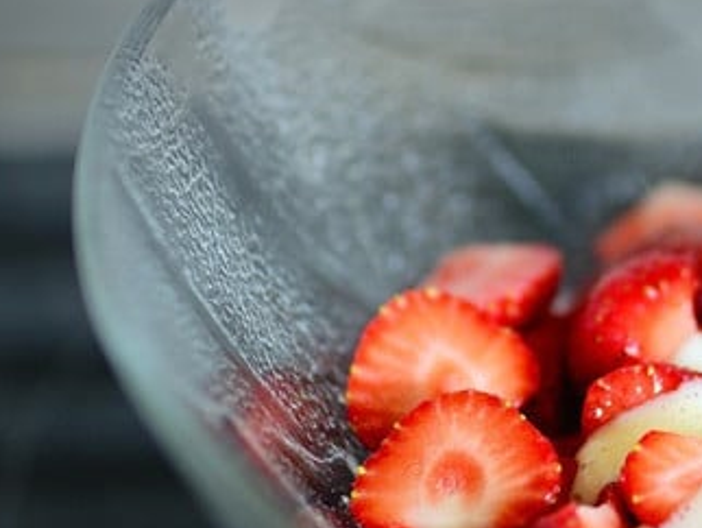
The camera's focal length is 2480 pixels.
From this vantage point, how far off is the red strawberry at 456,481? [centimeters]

35.7 cm.

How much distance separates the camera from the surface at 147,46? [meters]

0.371 m.

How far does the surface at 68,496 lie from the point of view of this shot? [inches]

16.7 in.

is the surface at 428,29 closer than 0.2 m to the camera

No.

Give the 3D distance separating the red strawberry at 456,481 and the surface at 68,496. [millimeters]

96 mm.

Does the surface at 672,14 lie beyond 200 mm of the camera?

Yes.

